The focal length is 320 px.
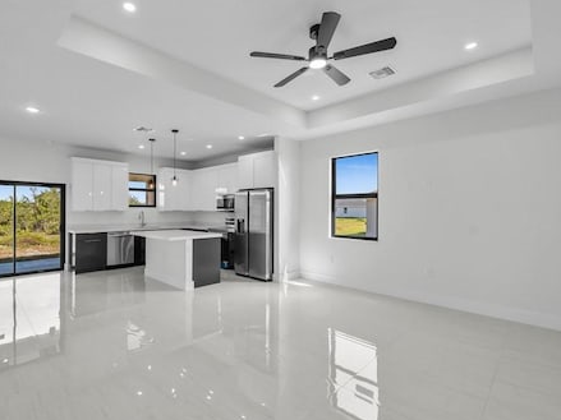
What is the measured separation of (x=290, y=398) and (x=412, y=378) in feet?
3.45

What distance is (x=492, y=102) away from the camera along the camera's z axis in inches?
173

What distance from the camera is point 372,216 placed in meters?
5.53

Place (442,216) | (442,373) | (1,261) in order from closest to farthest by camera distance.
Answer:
1. (442,373)
2. (442,216)
3. (1,261)

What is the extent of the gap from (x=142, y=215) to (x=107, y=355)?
5.43 m

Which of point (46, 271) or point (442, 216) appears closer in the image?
point (442, 216)

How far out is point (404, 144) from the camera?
5118 mm

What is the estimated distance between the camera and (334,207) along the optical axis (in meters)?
6.07

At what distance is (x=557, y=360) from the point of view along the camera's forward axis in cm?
320

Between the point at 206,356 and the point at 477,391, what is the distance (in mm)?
2135

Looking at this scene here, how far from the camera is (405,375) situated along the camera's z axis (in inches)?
108

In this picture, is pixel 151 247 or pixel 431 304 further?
pixel 151 247

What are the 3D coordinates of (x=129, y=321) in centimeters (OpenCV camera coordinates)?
(-179, 130, 357)

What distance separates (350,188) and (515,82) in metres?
2.64

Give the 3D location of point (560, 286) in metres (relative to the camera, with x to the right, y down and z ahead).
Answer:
(3.09, 0.86, 4.00)

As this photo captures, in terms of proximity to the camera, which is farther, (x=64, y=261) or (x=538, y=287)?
(x=64, y=261)

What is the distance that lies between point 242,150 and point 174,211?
2598 millimetres

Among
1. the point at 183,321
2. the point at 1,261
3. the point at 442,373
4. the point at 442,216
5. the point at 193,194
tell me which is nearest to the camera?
the point at 442,373

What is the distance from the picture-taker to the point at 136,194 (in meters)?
7.56

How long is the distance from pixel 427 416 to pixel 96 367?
249 cm

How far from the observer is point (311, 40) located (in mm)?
3118

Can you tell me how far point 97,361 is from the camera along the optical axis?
259cm

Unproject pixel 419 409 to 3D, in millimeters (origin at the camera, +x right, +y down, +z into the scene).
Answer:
(908, 1335, 2278)
